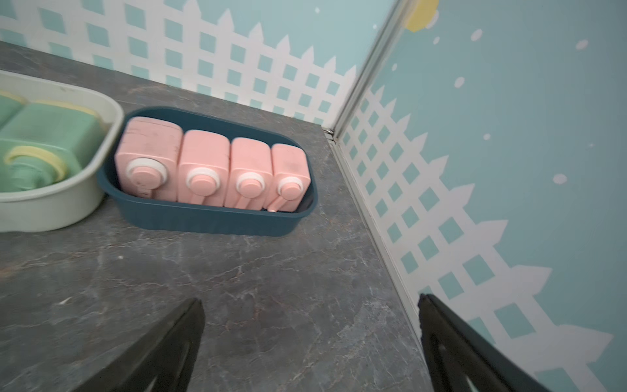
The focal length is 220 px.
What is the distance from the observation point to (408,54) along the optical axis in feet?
1.537

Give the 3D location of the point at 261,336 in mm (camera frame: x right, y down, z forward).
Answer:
(-51, 146, 234)

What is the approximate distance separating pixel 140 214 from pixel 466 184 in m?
0.442

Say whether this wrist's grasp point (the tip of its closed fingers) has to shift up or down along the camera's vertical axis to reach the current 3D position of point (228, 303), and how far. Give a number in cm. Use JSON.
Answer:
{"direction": "down", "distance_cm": 6.7}

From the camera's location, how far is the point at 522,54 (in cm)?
30.1

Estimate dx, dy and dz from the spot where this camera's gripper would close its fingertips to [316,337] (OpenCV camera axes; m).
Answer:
(0.008, 0.110, 0.160)

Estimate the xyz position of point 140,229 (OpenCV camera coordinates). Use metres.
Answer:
(-0.197, 0.044, 0.256)

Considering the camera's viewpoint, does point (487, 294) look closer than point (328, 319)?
No

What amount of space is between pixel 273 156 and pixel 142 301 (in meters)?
0.210

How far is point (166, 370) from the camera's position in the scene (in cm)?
7.8

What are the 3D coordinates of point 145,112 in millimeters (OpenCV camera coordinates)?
(-222, -98, 298)

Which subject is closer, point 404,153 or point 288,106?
point 404,153

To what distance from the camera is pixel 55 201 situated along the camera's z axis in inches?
7.58

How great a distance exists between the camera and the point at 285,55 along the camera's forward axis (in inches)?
20.22

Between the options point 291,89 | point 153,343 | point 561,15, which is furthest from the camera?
point 291,89

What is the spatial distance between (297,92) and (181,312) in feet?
1.883

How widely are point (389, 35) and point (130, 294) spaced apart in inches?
24.63

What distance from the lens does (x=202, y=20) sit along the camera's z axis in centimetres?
43.6

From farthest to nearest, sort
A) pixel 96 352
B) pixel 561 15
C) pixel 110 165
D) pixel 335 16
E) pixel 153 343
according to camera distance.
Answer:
pixel 335 16 > pixel 561 15 > pixel 110 165 > pixel 96 352 > pixel 153 343

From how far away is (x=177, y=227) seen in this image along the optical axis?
0.259m

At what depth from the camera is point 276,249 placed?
0.311 metres

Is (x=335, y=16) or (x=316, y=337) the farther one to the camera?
(x=335, y=16)

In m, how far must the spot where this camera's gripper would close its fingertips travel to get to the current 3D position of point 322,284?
0.220

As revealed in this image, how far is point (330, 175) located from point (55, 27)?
22.33 inches

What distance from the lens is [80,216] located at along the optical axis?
0.740 feet

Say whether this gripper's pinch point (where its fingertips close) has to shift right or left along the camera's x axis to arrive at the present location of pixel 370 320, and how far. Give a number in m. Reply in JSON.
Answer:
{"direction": "right", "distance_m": 0.082}

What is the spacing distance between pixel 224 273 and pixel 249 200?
0.292 feet
